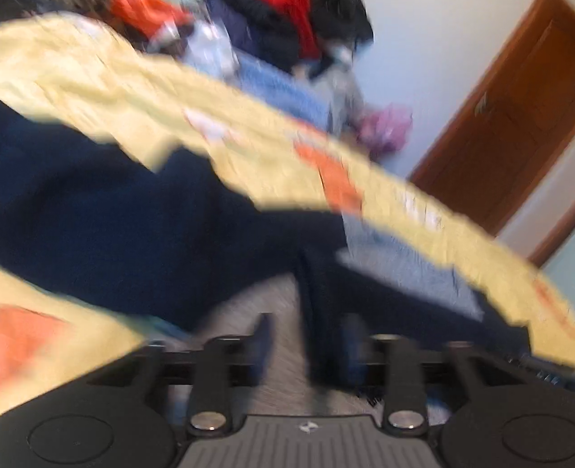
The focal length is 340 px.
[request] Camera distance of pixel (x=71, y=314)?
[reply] ~12.7 centimeters
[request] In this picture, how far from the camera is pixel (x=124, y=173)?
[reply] ~19.1 centimeters
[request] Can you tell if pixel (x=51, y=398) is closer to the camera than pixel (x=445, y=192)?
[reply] Yep
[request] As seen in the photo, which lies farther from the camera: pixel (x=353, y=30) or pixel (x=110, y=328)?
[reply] Pixel (x=353, y=30)
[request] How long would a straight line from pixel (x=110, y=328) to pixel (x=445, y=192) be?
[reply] ~250.5 centimeters
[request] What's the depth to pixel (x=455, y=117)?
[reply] ~200.5 centimeters
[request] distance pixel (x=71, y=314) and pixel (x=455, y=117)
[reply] ~240.2 centimeters
